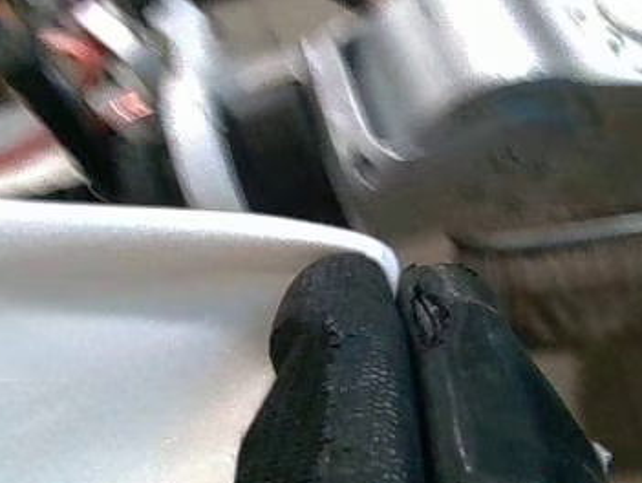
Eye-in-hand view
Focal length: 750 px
1. Compared with the spot at <59, 450>, is the spot at <414, 337> closer to the camera? Answer yes or no.
Yes
2. Compared with the spot at <171, 421>, is the spot at <406, 418> closer to the camera? Answer yes or no.
Yes
3. Compared with the spot at <117, 138>, is the spot at <244, 280> closer to the camera? Answer yes or no.
Yes
4. How far does the spot at <59, 450> sit from the spot at <117, 138>?
Approximately 9.8 centimeters
5. Work out how far the spot at <492, 434> is from the camera's viewpoint.
Approximately 6.3 centimeters
